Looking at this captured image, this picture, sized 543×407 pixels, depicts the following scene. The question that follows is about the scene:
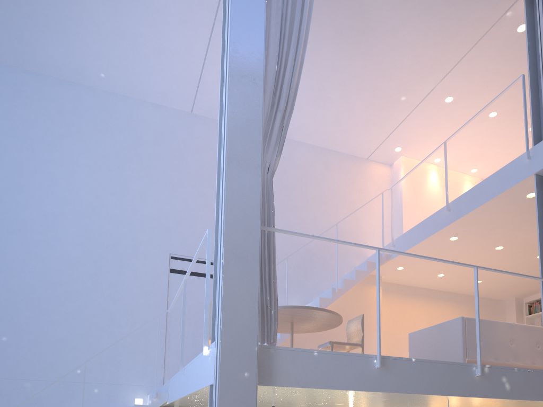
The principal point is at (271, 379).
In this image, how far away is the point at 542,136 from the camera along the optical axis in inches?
101

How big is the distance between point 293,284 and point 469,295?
213 cm

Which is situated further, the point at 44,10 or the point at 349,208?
the point at 349,208

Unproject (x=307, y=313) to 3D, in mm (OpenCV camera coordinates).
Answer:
(205, -369, 2464)

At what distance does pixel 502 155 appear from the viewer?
4197 millimetres

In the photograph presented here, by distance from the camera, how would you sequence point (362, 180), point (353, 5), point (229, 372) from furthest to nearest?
point (362, 180) > point (353, 5) > point (229, 372)

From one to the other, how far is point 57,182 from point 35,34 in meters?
0.93

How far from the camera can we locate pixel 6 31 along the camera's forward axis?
9.78ft

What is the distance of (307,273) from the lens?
393 cm

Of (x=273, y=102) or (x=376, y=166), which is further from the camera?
(x=376, y=166)

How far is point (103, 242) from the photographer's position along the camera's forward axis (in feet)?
11.0

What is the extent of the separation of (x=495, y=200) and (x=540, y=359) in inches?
41.7

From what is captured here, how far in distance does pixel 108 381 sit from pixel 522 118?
4.05 meters

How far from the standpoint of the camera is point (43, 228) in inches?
127

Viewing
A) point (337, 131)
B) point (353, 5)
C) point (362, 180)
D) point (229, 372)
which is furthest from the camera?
point (362, 180)

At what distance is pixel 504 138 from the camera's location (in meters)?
3.96

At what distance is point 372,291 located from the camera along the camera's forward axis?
13.6 ft

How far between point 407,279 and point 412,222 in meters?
0.53

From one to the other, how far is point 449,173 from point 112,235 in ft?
11.1

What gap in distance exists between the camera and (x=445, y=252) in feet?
11.9

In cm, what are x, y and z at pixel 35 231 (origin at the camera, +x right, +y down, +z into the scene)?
(-173, -108, 319)

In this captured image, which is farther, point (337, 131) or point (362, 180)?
point (362, 180)

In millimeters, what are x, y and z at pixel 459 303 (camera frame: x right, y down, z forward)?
(2011, -807, 4667)
